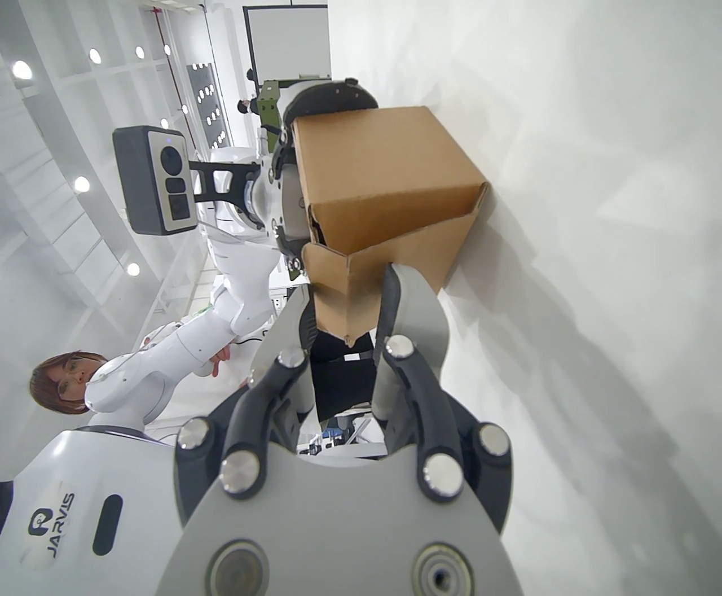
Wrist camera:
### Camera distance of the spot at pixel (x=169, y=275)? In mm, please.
5721 mm

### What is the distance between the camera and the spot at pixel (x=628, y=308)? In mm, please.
66 mm

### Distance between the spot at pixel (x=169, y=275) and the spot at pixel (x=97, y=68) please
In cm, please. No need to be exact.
378 cm

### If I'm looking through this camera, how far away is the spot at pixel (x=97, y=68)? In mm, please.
3800 mm

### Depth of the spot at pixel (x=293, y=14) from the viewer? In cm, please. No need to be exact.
107 cm

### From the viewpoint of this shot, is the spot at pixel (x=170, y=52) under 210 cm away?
no

